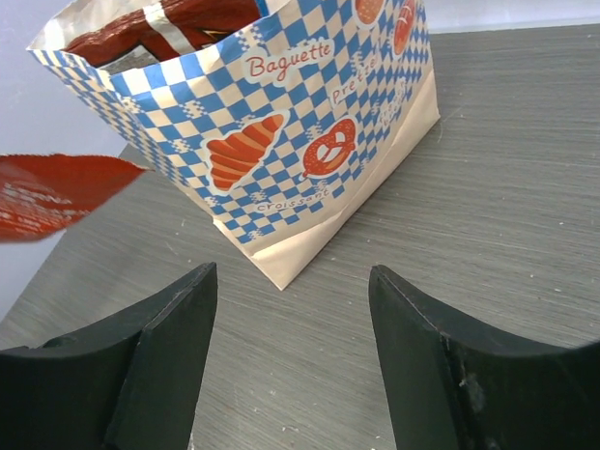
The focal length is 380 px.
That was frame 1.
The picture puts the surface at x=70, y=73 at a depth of 27.4 cm.
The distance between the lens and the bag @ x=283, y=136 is 25.8 cm.
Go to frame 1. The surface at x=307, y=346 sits 37.4 cm from the camera.
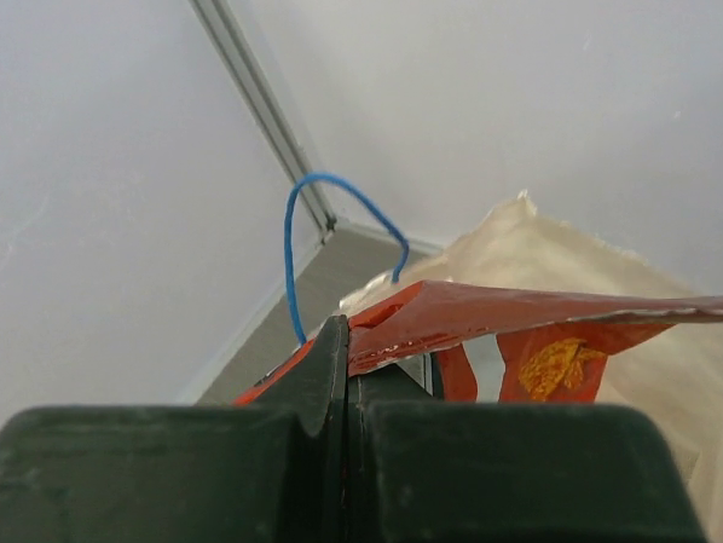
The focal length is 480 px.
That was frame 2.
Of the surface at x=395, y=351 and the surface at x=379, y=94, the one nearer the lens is the surface at x=395, y=351.
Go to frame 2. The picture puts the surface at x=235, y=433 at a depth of 3.3 cm.
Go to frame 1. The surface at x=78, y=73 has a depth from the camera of 25.8 cm.
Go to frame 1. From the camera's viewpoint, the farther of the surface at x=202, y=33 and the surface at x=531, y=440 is the surface at x=202, y=33.
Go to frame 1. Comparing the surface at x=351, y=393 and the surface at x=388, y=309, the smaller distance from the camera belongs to the surface at x=388, y=309.
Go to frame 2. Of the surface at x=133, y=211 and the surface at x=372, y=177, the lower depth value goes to the surface at x=133, y=211.
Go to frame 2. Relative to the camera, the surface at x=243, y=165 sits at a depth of 66.5 cm.
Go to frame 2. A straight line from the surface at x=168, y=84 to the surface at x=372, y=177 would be 27.7 cm long.
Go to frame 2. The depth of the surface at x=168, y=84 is 55.3 cm.
